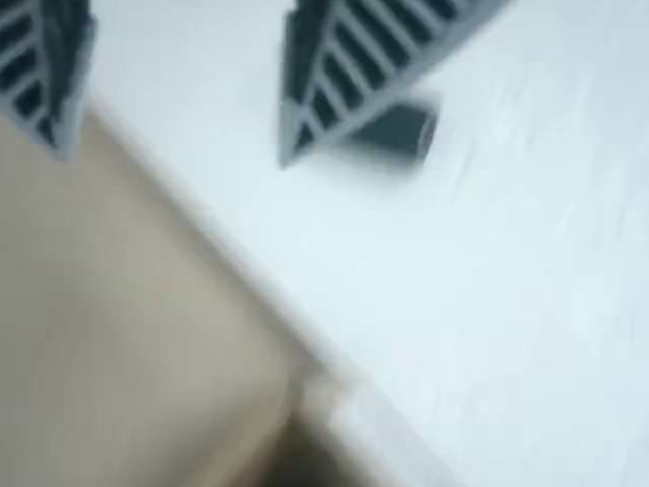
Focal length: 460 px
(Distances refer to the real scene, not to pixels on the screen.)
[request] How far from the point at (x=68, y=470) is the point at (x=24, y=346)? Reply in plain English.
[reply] The segment joining the point at (x=24, y=346) and the point at (x=68, y=470) has a length of 6.4 cm.
